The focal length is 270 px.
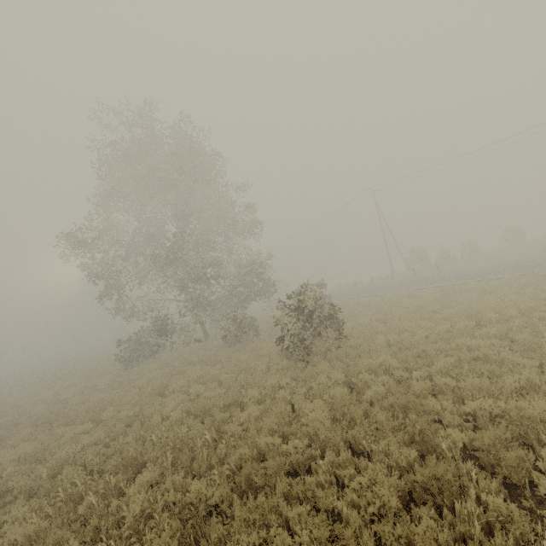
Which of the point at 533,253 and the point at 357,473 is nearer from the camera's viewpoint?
the point at 357,473

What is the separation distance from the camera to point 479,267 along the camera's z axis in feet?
73.8

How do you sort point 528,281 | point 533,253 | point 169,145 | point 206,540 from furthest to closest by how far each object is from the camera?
1. point 533,253
2. point 169,145
3. point 528,281
4. point 206,540

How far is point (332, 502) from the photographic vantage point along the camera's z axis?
4.57m

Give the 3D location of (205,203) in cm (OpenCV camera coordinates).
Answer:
(-614, -630, 2473)

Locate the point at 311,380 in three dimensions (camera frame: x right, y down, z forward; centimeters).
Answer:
(130, 361, 913)

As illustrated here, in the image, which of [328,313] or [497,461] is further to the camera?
[328,313]

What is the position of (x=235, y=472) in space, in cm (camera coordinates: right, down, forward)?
(-82, 433, 593)

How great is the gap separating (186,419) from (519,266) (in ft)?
72.8

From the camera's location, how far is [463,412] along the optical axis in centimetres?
591

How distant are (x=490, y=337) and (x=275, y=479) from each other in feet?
26.6

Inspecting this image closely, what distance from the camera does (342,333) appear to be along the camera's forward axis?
39.1ft

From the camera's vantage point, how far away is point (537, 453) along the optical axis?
4367mm

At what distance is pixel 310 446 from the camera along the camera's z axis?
6441 mm

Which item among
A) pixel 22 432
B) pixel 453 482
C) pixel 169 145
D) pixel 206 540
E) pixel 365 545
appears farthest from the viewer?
pixel 169 145

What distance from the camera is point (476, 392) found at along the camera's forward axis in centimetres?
608

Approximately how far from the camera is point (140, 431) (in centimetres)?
900

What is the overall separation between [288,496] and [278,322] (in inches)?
312

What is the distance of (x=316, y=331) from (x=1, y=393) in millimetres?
32796

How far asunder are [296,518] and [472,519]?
8.04ft

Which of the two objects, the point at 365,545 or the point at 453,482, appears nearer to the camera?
the point at 365,545

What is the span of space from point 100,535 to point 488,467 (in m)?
6.83

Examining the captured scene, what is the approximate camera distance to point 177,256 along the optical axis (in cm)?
1950
